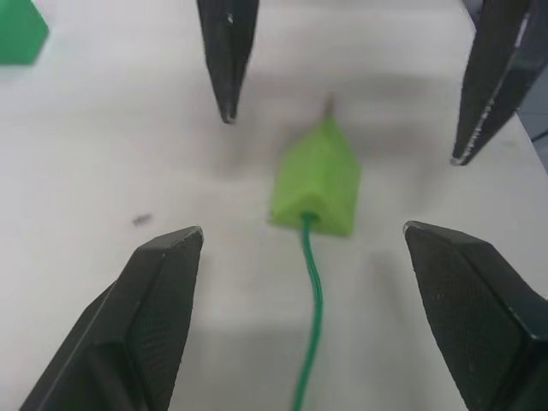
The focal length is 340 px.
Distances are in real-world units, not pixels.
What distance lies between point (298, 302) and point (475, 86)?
8.3 cm

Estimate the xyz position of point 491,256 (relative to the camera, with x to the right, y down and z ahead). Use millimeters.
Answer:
(46, 11, 71)

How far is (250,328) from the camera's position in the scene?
10.5 centimetres

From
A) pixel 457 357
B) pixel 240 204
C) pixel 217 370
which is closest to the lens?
pixel 457 357

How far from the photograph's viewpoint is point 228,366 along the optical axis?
3.85 inches

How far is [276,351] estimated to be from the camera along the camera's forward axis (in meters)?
0.102

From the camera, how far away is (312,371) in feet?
0.324

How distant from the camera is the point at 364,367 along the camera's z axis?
0.320 feet

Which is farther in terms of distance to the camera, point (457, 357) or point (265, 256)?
point (265, 256)

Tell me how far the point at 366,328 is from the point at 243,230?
0.052m

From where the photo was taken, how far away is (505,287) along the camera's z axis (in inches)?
2.49

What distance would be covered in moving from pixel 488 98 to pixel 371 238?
55mm

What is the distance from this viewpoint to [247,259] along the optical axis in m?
0.117

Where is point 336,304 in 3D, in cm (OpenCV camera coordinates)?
(2.0, 3.2, 10.8)

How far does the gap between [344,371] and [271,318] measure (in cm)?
2.6

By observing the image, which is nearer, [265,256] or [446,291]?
[446,291]

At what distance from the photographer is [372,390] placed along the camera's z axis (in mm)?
94

